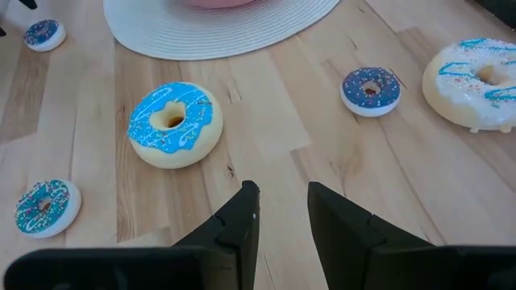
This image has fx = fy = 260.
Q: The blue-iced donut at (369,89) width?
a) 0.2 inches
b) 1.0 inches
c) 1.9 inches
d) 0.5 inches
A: c
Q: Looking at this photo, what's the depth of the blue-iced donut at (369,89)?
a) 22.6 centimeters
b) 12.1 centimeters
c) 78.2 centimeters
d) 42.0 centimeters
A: a
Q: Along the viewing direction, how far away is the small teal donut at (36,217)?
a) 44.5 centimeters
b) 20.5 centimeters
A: b
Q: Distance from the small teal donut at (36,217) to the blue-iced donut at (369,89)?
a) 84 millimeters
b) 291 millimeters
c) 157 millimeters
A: b
